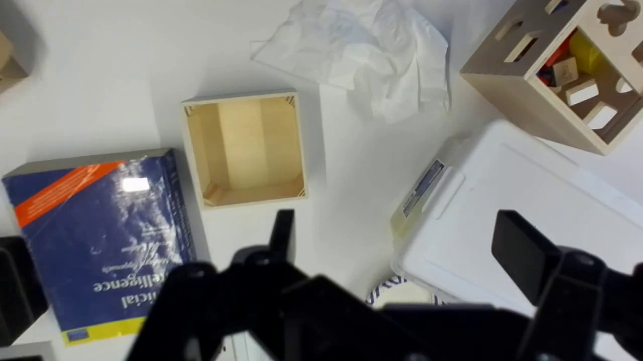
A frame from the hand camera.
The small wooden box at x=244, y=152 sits 19.4 inches from the camera.
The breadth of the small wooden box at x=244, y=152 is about 5.7 inches.
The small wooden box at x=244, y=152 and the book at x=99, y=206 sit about 7.3 inches from each other.
